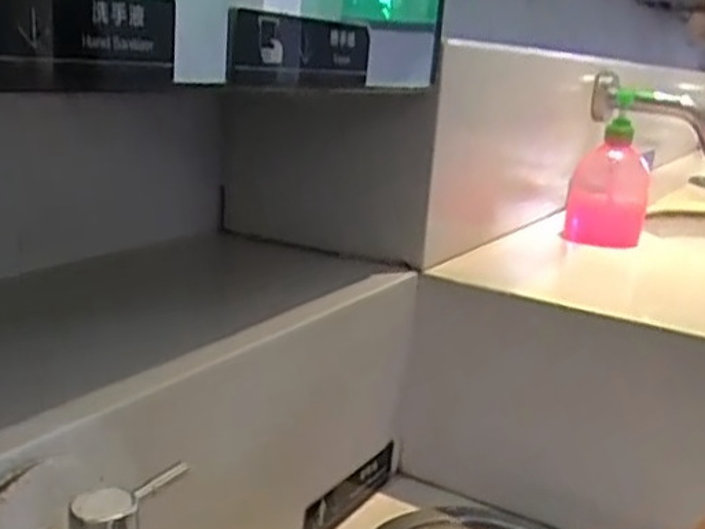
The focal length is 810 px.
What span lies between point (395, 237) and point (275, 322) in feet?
1.383

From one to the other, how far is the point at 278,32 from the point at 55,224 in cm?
20.8

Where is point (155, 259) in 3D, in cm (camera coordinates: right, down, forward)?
(-17.1, -0.5, 70.2)

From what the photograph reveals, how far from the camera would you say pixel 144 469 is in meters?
0.427

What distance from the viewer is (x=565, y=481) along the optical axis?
696 millimetres

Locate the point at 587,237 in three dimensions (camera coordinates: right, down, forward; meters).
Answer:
(0.260, -0.030, 0.905)

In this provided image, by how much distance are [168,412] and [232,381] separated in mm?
61

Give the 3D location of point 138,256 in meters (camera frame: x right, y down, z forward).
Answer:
(-0.186, -0.007, 0.697)

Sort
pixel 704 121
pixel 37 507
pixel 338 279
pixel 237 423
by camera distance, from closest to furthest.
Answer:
pixel 37 507
pixel 237 423
pixel 338 279
pixel 704 121

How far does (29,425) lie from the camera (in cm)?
38.0

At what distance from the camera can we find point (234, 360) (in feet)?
1.610

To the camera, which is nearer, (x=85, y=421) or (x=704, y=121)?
(x=85, y=421)

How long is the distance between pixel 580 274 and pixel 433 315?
0.580 m

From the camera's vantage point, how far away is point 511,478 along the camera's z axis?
699 mm

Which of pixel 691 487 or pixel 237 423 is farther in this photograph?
pixel 691 487

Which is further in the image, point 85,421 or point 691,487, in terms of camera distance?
point 691,487

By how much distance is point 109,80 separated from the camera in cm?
36.4

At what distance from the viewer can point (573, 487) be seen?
69.5 cm

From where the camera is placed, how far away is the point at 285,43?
472 millimetres

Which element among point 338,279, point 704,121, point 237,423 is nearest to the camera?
point 237,423

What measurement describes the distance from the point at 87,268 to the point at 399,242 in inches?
16.09

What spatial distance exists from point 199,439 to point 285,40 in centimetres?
24.2

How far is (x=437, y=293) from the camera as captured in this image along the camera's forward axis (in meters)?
0.699
